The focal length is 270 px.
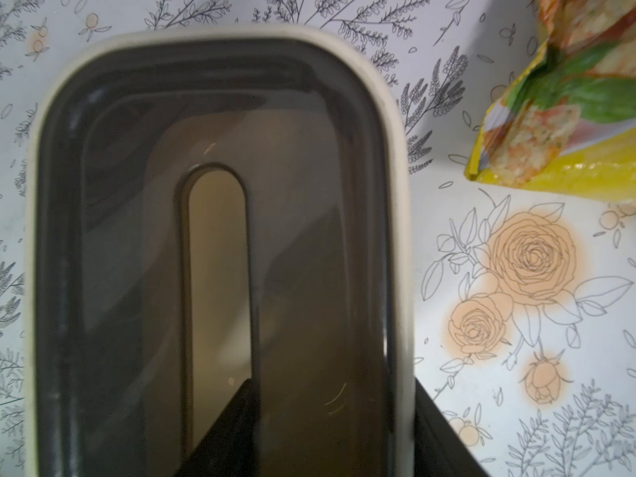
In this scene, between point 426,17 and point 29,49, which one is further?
point 29,49

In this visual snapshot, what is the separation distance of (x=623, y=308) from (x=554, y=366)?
41 millimetres

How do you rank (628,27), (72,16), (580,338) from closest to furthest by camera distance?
(628,27), (580,338), (72,16)

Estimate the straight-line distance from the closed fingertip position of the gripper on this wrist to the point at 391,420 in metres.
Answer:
0.03

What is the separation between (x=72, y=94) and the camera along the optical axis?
8.1 cm

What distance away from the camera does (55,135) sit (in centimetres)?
8.1

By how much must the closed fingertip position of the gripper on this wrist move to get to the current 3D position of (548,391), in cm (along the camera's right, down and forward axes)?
(11.0, 1.9, 3.3)

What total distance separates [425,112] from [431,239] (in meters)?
0.06

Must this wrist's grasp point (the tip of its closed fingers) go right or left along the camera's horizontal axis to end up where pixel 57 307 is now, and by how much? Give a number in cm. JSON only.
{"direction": "left", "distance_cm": 8.4}

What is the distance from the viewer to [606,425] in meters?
0.12

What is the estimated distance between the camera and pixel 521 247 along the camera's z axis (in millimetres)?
129

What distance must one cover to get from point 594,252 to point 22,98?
340 millimetres

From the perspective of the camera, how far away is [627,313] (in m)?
0.12

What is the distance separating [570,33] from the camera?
98mm

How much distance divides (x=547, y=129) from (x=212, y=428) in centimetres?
14.1

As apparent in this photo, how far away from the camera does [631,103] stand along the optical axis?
8.2cm

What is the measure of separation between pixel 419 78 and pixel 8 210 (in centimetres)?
26.3

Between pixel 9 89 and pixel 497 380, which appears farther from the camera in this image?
pixel 9 89

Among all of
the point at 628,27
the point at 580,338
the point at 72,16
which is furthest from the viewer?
the point at 72,16

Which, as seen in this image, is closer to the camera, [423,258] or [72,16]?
[423,258]

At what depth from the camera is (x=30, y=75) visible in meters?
0.18

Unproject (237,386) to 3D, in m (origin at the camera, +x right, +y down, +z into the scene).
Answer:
(-0.030, 0.051, 0.099)

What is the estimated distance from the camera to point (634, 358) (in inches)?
4.79

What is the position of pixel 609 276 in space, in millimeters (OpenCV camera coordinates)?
(140, 17, 123)

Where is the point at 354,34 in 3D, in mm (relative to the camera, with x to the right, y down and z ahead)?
(20, -102, 144)

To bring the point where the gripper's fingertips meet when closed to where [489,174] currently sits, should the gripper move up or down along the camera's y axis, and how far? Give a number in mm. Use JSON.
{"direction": "up", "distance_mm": 75}

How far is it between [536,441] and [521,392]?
2.4 centimetres
